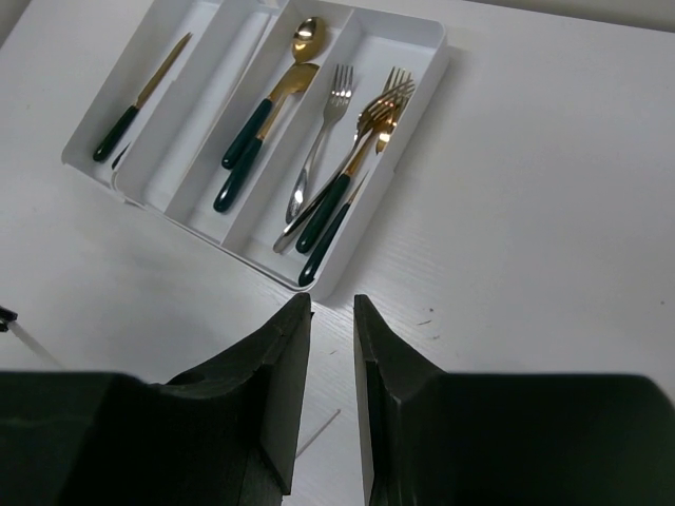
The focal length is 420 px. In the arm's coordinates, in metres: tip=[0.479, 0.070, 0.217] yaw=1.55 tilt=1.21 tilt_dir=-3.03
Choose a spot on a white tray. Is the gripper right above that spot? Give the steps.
White tray: pixel (170, 173)
Spot straight below the gripper: (418, 348)
Error right in the image ≈ -0.263 m
Error up in the image ≈ 0.193 m
Image right, in the arm's axes = (cos(yaw), sin(yaw)) = (cos(1.55), sin(1.55)) = (0.021, 1.000)
Image up, in the arm's axes = (-sin(yaw), cos(yaw)) = (-1.000, 0.021)
Move = error right · image right + error up · image up = -0.263 · (0.021, 1.000) + 0.193 · (-1.000, 0.021) = (-0.199, -0.259) m
Goal = tip + move = (0.479, 0.070) + (-0.199, -0.259) = (0.280, -0.189) m
Distance to move = √((-0.199)² + (-0.259)²) = 0.327 m
Lined up (within 0.02 m)? 0.327 ≥ 0.02, so no
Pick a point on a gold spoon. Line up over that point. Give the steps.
Gold spoon: pixel (310, 34)
Spot straight below the gripper: (418, 348)
Error right in the image ≈ -0.091 m
Error up in the image ≈ 0.313 m
Image right, in the arm's axes = (cos(yaw), sin(yaw)) = (cos(1.55), sin(1.55)) = (0.021, 1.000)
Image up, in the arm's axes = (-sin(yaw), cos(yaw)) = (-1.000, 0.021)
Move = error right · image right + error up · image up = -0.091 · (0.021, 1.000) + 0.313 · (-1.000, 0.021) = (-0.315, -0.084) m
Goal = tip + move = (0.479, 0.070) + (-0.315, -0.084) = (0.164, -0.014) m
Distance to move = √((-0.315)² + (-0.084)²) = 0.326 m
Lined up before moving (within 0.02 m)? 0.326 ≥ 0.02, so no
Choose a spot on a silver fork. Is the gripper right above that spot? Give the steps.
Silver fork: pixel (341, 94)
Spot straight below the gripper: (418, 348)
Error right in the image ≈ -0.061 m
Error up in the image ≈ 0.242 m
Image right, in the arm's axes = (cos(yaw), sin(yaw)) = (cos(1.55), sin(1.55)) = (0.021, 1.000)
Image up, in the arm's axes = (-sin(yaw), cos(yaw)) = (-1.000, 0.021)
Move = error right · image right + error up · image up = -0.061 · (0.021, 1.000) + 0.242 · (-1.000, 0.021) = (-0.243, -0.056) m
Goal = tip + move = (0.479, 0.070) + (-0.243, -0.056) = (0.236, 0.014) m
Distance to move = √((-0.243)² + (-0.056)²) = 0.249 m
Lined up (within 0.02 m)? 0.249 ≥ 0.02, so no
